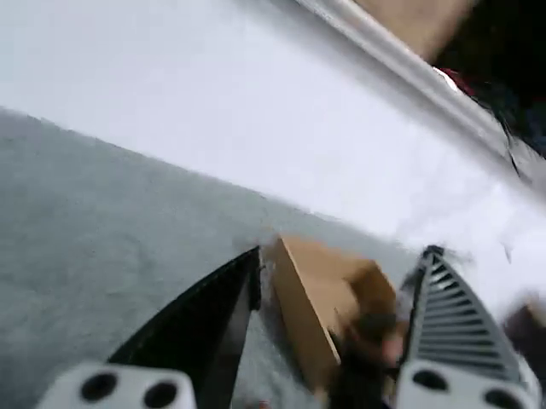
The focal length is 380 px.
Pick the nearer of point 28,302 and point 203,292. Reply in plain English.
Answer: Looking at point 28,302 and point 203,292, the camera sits closer to point 203,292.
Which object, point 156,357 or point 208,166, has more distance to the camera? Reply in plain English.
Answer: Of the two, point 156,357 and point 208,166, the farther is point 208,166.
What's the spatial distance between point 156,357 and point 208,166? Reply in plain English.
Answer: From point 156,357 to point 208,166 it is 423 mm.
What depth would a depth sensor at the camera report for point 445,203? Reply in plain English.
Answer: The estimated depth of point 445,203 from the camera is 728 mm.
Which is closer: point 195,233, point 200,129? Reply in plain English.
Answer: Out of point 195,233 and point 200,129, closest to the camera is point 195,233.
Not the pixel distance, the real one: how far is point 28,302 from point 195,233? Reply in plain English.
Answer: The direct distance between point 28,302 and point 195,233 works out to 176 mm.
